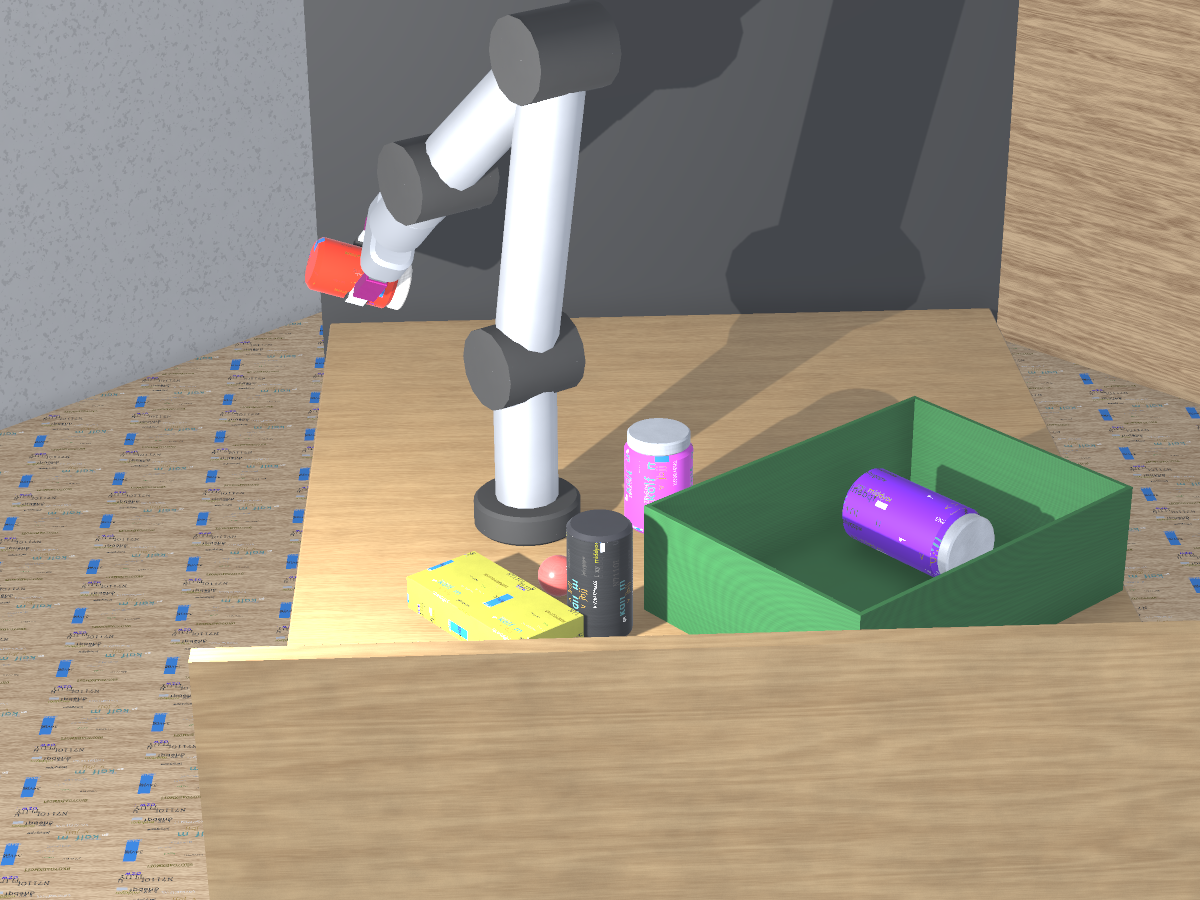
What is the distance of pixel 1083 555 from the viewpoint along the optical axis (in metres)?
2.516

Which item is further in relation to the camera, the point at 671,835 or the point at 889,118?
the point at 889,118

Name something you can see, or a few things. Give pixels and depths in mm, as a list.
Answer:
- box [488,603]: 2495 mm

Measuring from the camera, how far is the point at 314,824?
1.870 m

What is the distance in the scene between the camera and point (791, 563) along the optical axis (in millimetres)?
2638

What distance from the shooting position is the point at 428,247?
3.203 meters

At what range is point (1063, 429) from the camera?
16.733 ft

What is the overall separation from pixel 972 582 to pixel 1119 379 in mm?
3030

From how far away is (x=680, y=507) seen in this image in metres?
2.535

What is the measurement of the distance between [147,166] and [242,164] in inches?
10.03

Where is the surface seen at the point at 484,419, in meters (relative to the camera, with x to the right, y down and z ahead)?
(-0.138, -0.036, 2.974)

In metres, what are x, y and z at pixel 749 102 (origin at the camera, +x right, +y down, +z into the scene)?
(0.189, -0.438, 3.138)

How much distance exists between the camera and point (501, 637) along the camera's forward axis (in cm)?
243.8

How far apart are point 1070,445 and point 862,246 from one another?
6.299 feet

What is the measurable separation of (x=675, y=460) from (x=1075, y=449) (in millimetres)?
2512

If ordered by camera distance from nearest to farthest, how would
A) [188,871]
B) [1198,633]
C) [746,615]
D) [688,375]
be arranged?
[1198,633]
[746,615]
[688,375]
[188,871]

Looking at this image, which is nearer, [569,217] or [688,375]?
[569,217]

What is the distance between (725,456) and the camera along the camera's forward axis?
9.446 ft
